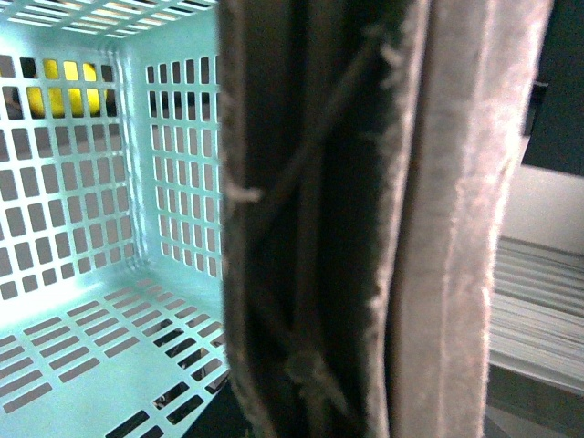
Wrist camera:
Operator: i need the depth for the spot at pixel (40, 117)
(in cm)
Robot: 26.8 cm
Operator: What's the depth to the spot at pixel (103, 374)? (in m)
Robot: 0.244 m
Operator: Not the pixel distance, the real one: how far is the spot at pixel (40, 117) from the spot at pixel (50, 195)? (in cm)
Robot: 5.9 cm
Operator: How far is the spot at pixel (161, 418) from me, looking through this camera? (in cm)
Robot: 21.8 cm
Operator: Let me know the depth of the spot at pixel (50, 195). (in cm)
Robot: 26.9 cm
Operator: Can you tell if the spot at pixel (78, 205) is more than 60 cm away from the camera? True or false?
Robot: False
